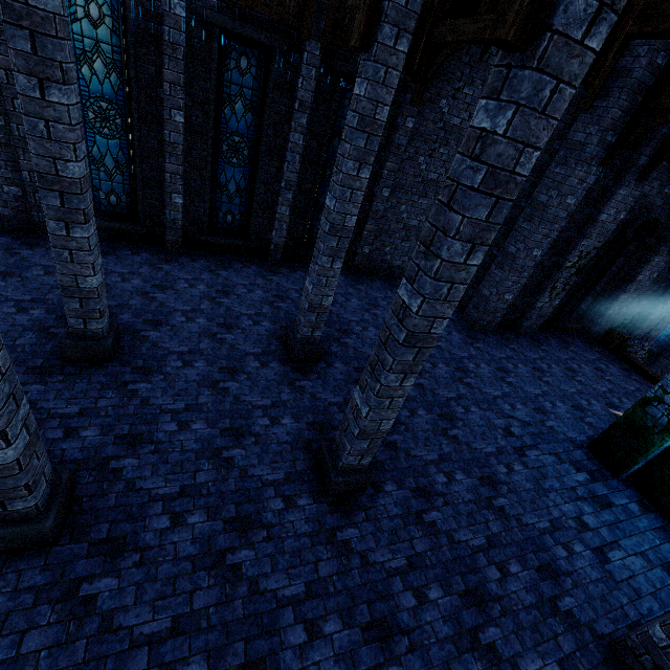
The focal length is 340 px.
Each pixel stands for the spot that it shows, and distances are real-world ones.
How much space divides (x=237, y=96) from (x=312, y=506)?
9.53 meters

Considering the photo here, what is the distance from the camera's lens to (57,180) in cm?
429

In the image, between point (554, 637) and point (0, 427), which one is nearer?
point (0, 427)

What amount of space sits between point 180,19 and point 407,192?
7.10 metres

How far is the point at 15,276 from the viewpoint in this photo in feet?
23.7

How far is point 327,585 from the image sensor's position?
13.9ft

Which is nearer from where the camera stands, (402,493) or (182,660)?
(182,660)

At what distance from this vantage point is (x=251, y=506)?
15.7ft

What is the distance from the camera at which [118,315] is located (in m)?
7.14

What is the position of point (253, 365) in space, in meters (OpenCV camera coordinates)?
(-1.70, 0.65, 7.04)

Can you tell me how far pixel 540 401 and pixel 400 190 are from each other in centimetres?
751

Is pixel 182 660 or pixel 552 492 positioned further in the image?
pixel 552 492

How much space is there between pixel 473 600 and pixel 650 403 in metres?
5.48

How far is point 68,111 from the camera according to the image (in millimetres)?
3957

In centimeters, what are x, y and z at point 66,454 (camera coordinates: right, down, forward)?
(-373, 166, 465)

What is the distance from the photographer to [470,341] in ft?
34.4

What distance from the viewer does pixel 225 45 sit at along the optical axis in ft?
25.7

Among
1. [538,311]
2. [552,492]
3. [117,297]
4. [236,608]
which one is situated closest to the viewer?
[236,608]

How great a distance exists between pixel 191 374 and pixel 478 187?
18.7 ft

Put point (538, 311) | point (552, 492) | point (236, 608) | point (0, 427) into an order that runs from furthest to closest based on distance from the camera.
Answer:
point (538, 311)
point (552, 492)
point (236, 608)
point (0, 427)

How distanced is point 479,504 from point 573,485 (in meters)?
2.52

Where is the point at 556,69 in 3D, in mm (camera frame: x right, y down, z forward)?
(1525, -1827, 2307)

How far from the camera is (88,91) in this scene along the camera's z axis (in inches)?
302
